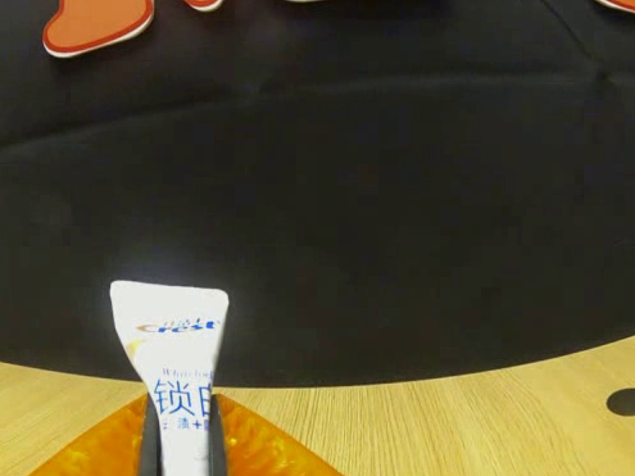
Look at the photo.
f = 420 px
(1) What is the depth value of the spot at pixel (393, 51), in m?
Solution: approx. 0.331 meters
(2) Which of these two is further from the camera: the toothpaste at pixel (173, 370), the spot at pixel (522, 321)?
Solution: the spot at pixel (522, 321)
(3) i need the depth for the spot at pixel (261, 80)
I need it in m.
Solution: approx. 0.344 meters
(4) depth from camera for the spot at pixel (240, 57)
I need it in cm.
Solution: approx. 33.7 centimeters
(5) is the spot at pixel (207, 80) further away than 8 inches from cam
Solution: yes
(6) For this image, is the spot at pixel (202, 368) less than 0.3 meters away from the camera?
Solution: yes
